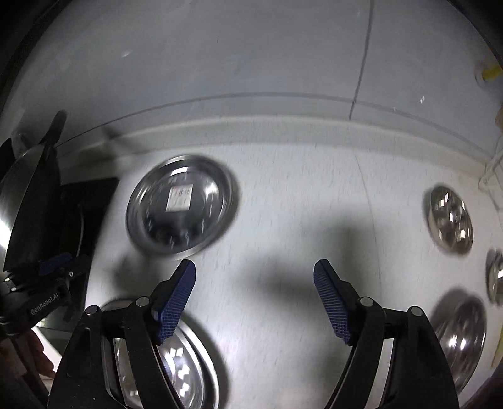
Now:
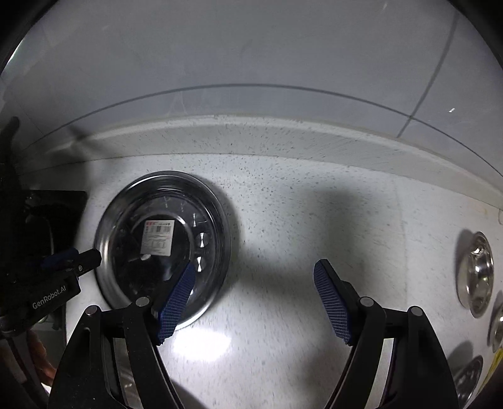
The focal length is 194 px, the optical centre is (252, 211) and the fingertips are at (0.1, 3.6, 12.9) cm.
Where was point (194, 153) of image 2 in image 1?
[205, 144]
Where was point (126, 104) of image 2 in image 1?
[151, 111]
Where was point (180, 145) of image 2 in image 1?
[195, 139]
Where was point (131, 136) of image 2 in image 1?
[157, 133]
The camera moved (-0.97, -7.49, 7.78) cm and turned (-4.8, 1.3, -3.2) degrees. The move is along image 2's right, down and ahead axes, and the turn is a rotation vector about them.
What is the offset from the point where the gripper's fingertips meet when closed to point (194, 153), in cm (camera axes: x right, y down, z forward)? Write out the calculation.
Match in image 1: (205, 144)
Lens distortion: too large to triangulate
Depth ≈ 22.6 cm
Right of the camera ≈ -7.2 cm
Down from the camera ≈ -7.2 cm
From the fingertips = (right, down, depth) - fingertips = (-7.2, -7.2, 22.6) - (0.1, 3.6, 12.9) = (-7.3, -10.8, 9.7) cm
Would the fingertips close on that exact spot? no
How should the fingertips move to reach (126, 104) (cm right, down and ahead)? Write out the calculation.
Match in image 1: (151, 111)
Lens distortion: too large to triangulate
Depth ≈ 16.4 cm
Right of the camera ≈ -14.6 cm
Down from the camera ≈ -12.5 cm
From the fingertips = (right, down, depth) - fingertips = (-14.6, -12.5, 16.4) - (0.1, 3.6, 12.9) = (-14.7, -16.1, 3.5) cm
Would the fingertips close on that exact spot? no
